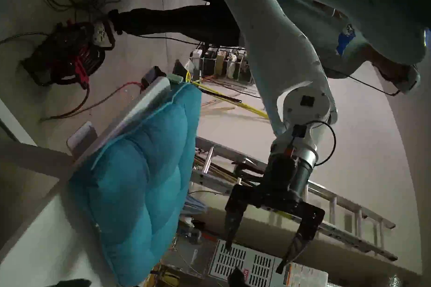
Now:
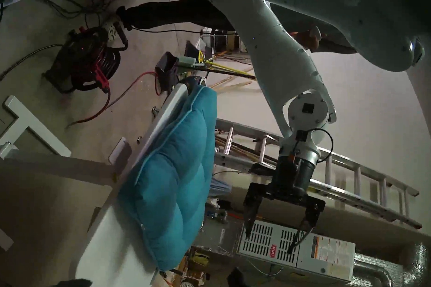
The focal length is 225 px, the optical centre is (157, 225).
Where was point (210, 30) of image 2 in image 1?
[200, 52]
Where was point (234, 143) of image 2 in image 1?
[213, 164]
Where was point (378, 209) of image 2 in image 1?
[353, 239]
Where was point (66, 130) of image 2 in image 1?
[38, 125]
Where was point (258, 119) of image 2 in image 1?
[239, 143]
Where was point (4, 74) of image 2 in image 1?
out of view
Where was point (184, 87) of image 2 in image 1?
[167, 81]
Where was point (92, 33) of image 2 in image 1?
[80, 27]
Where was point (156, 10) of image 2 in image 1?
[148, 16]
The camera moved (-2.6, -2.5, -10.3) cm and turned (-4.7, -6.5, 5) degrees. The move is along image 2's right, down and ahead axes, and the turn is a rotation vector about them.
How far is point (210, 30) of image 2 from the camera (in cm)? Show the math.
In image 1: (200, 52)
Lens distortion: too large to triangulate
Estimated depth ≈ 273.9 cm
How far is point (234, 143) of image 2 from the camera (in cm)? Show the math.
In image 1: (213, 164)
Lens distortion: small
Corrected for the turn = (213, 164) rotated by (4.7, 6.5, -5) degrees = (236, 135)
Parallax in y = 135 - 143 = -8 px, too small to triangulate
Estimated depth ≈ 213.9 cm
